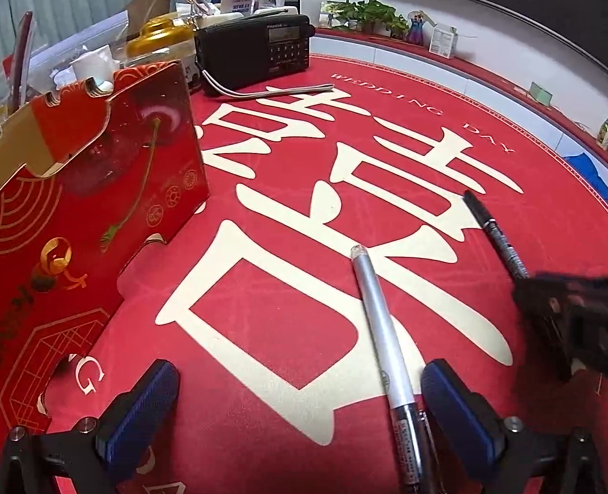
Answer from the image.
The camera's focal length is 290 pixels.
Between the surface at (437,120) and the surface at (264,377), how far is it (centimeters)? Round it. Spell it out.
thirty centimetres
What's the range from the camera to the surface at (190,345) (centimeters)? Round it. Spell it out.
twelve centimetres
How far off is the surface at (441,121) from whoever took this picture (centimeters)? Round it. Spell it out.
twenty-seven centimetres
From where the camera stands, is the surface at (437,120) or the surface at (264,377) closer?
the surface at (264,377)
Depth to the surface at (500,195), please. [centimeters] Round it. Spell it out.
nineteen centimetres
Which is farther away in this picture, the surface at (474,217) or the surface at (422,302)?
the surface at (474,217)
How much distance lies between the surface at (441,121) and the surface at (474,217), point to point (centimeters)? Round it. Spell it out.
sixteen centimetres
What's the distance between the surface at (190,345) and the surface at (500,195) (centimeters)? Round it. Spell it out.
twenty-four centimetres
